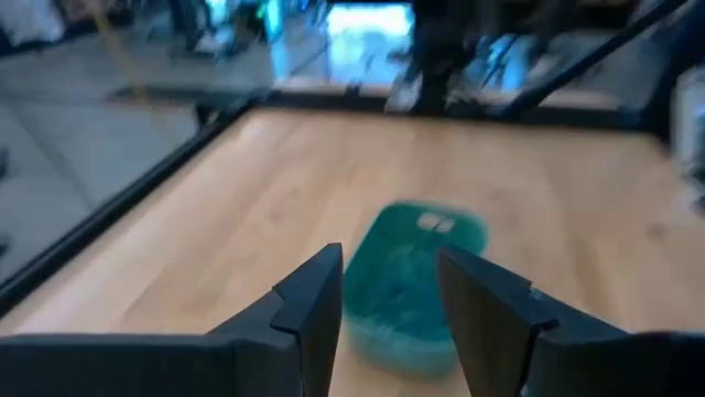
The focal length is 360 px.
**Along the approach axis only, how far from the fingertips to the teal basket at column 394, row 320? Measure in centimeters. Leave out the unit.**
15.9

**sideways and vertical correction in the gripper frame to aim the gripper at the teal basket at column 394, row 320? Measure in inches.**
right 0.9 and down 5.8

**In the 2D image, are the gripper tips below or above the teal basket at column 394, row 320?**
above

